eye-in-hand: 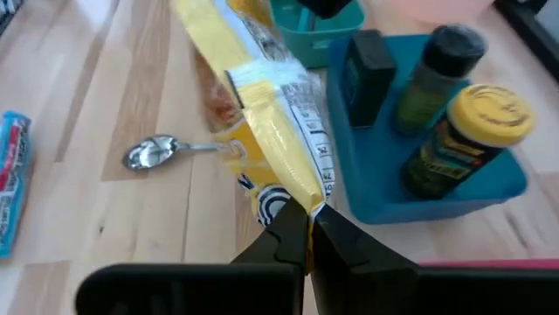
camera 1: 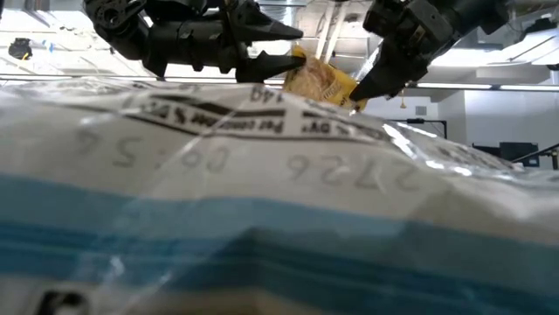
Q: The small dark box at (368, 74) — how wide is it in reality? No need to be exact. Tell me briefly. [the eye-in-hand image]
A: Maybe 4 centimetres.
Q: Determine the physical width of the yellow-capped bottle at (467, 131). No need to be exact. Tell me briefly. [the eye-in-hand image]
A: Probably around 5 centimetres.
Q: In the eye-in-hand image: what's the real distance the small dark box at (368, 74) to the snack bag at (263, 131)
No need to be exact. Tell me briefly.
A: It's about 18 centimetres.
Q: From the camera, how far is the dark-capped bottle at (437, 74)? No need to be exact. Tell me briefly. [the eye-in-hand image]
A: It's 24 centimetres away.
